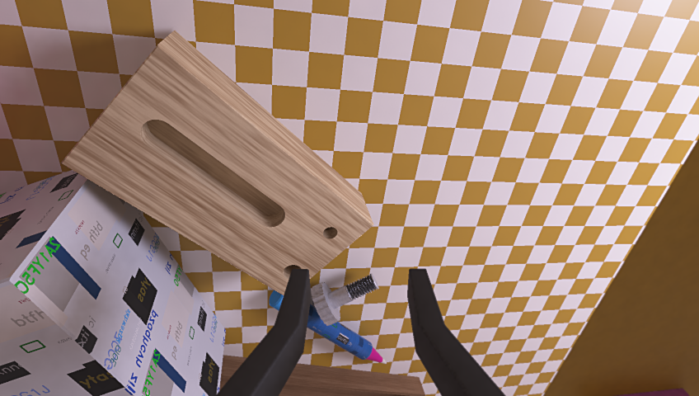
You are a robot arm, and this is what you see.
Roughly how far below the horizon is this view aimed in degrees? 57
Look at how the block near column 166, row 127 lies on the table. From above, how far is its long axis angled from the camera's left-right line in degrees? 47
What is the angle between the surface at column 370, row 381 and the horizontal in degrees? 90
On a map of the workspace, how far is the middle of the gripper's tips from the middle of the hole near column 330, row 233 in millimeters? 26
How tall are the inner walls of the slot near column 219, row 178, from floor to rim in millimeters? 12
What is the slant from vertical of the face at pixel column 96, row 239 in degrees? 0
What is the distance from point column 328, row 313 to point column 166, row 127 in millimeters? 152
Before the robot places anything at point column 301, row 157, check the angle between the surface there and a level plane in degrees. 90
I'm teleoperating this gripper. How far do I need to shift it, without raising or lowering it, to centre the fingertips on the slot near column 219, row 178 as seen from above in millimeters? 57
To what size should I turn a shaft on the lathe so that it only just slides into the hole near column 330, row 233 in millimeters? 8
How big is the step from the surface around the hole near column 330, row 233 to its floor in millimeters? 8
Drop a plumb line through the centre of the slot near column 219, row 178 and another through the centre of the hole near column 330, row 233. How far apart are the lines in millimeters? 66
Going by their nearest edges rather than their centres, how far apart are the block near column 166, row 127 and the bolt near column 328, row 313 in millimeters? 24
